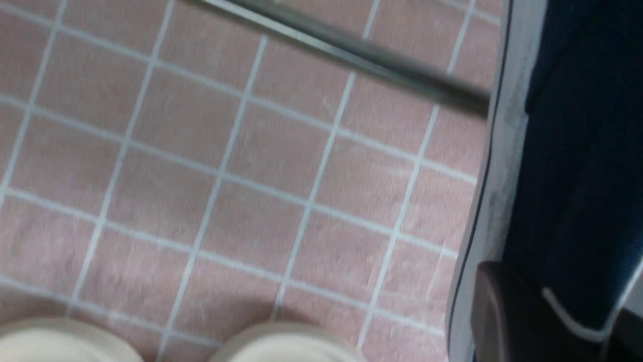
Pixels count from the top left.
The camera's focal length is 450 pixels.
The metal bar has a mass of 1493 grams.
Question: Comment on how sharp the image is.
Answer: Soft and slightly blurry.

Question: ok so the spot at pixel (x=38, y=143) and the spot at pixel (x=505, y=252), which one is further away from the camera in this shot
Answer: spot at pixel (x=38, y=143)

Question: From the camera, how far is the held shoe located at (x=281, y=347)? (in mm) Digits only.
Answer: 221

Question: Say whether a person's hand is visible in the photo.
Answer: No, none is visible.

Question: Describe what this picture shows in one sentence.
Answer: A navy item with a pale edge, apparently a shoe, is at the right by dark gripper parts, above a pinkish tiled surface with a metal bar and two rounded cream shapes.

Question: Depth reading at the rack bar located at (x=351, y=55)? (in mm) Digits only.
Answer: 240

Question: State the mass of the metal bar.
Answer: 1493 grams

